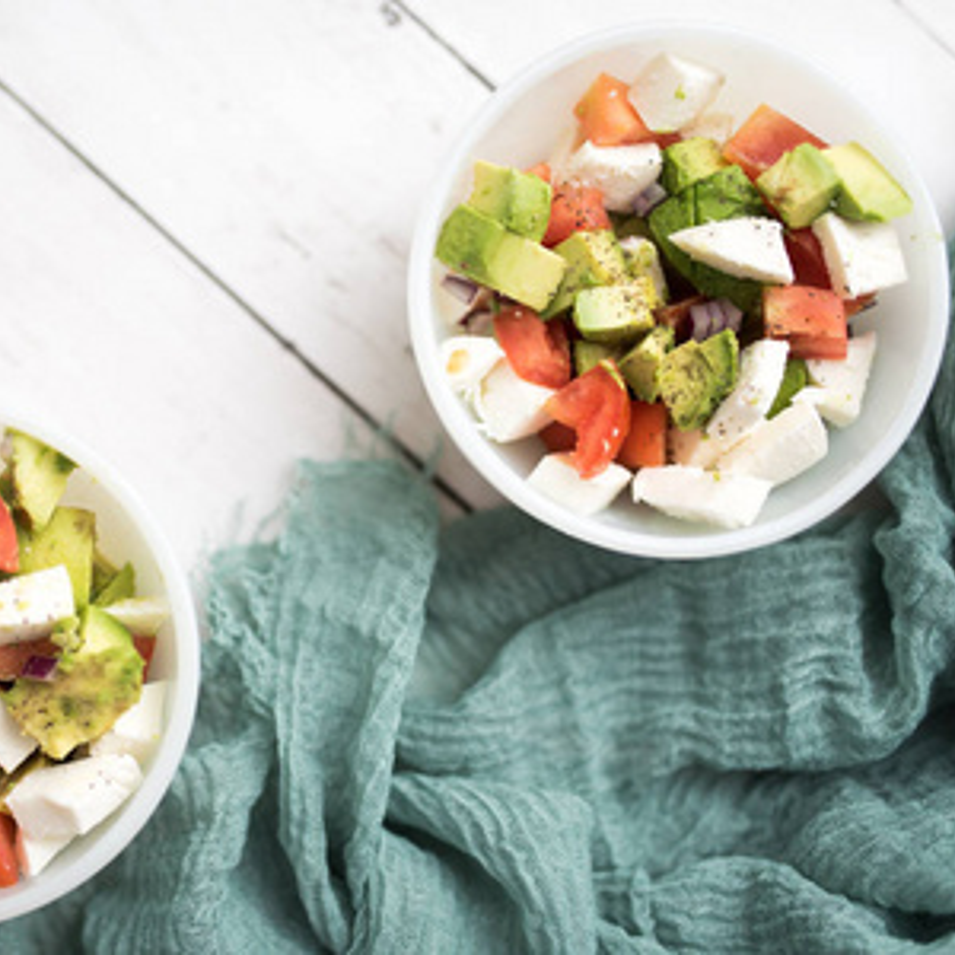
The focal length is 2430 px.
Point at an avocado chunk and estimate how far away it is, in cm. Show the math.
Position in the image: (81, 689)
Endpoints: (36, 740), (128, 631)
Apparent size = sqrt((128 - 36)**2 + (740 - 631)**2) = 143 px
True size ~ 3.9 cm
Depth = focal length * true size / apparent size = 2430 * 3.9 / 143 = 66.3 cm
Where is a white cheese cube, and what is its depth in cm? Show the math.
Position in the image: (71, 794)
Endpoints: (14, 816), (138, 771)
Apparent size = sqrt((138 - 14)**2 + (816 - 771)**2) = 132 px
True size ~ 3.6 cm
Depth = focal length * true size / apparent size = 2430 * 3.6 / 132 = 66.3 cm
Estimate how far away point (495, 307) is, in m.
0.699
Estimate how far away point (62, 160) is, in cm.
73.7
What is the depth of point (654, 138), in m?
0.700
